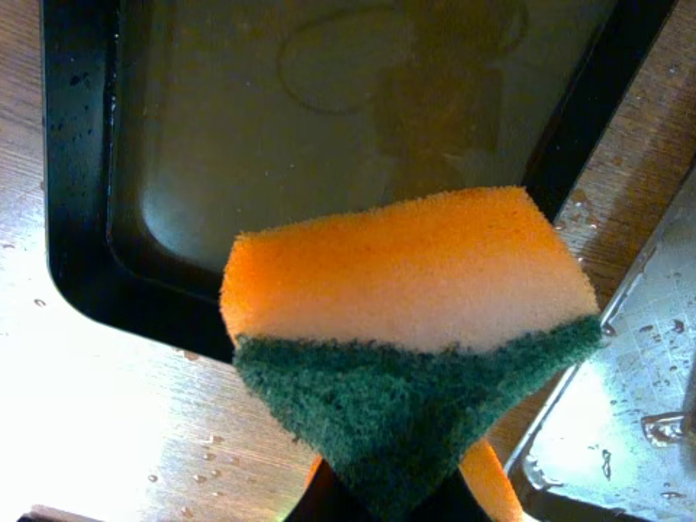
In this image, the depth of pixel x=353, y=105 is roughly 194 millimeters.
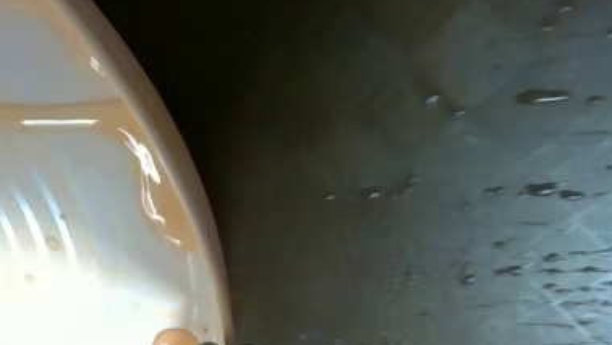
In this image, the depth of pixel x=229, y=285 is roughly 109 millimeters.
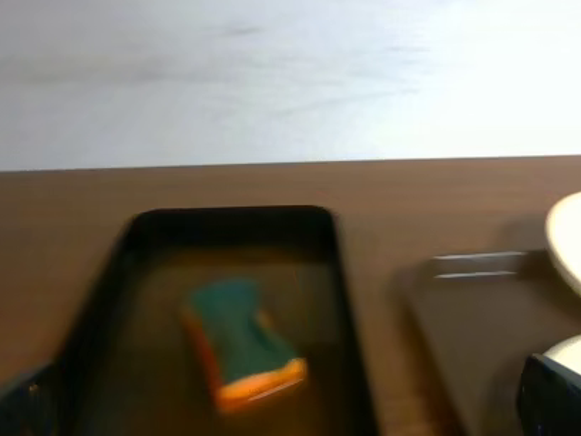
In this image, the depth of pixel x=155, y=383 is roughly 300 millimeters.
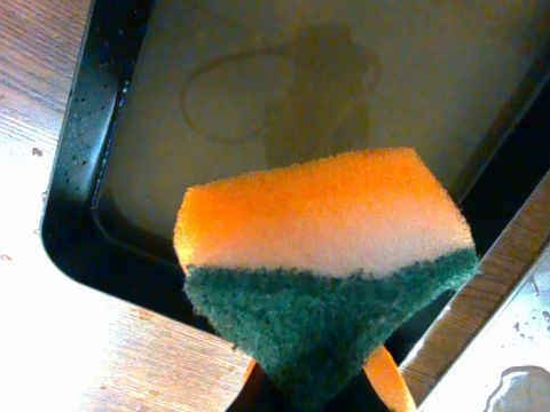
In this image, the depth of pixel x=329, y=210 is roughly 62 millimeters.
